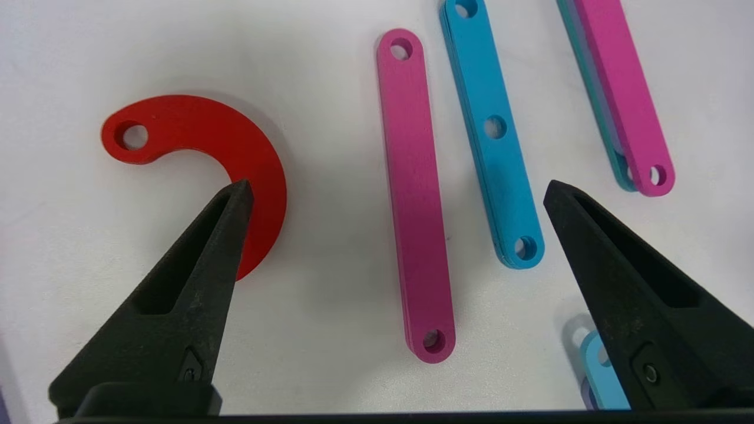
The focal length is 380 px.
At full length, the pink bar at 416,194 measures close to 133 mm.
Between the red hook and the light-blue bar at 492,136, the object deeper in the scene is the light-blue bar.
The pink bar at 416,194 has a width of 20 mm.
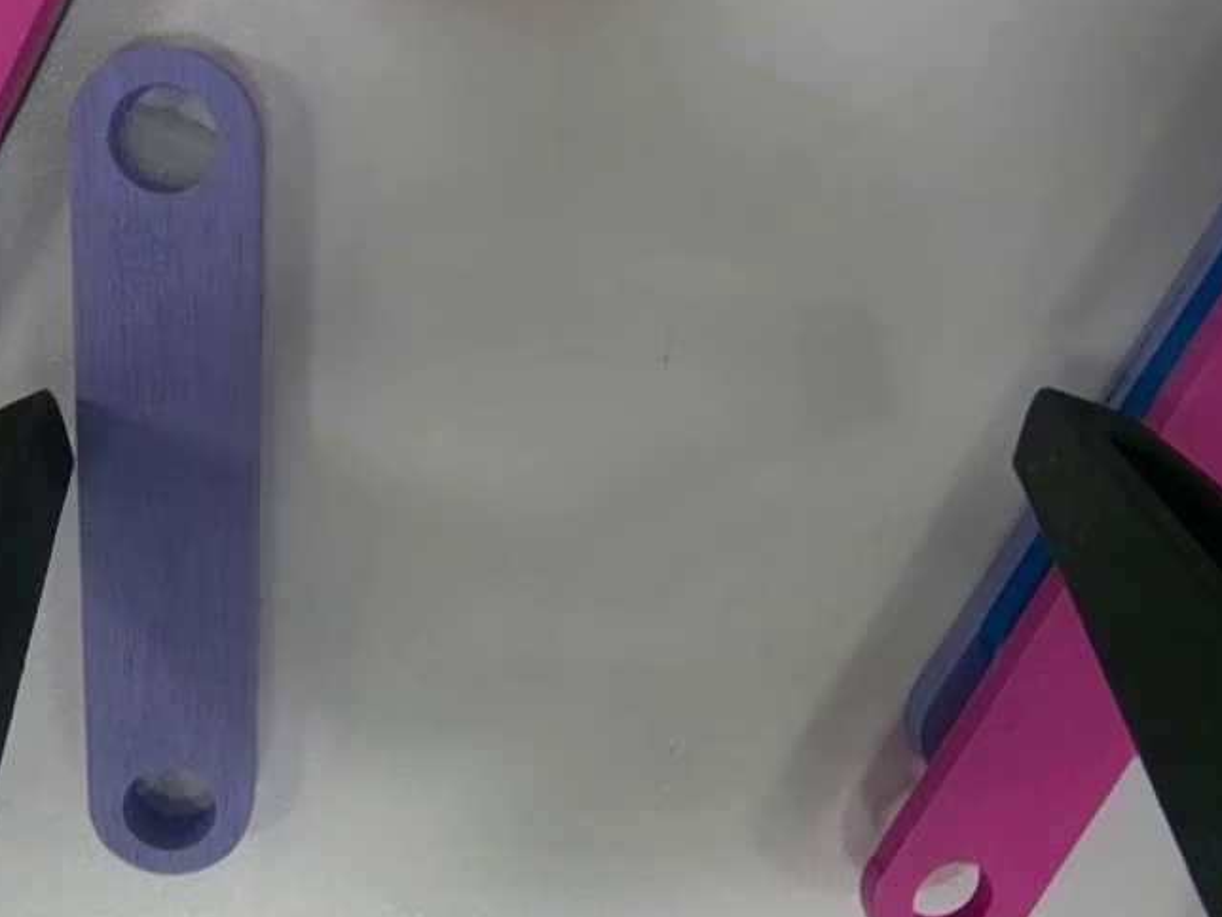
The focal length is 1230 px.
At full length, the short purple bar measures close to 88 mm.
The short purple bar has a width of 19 mm.
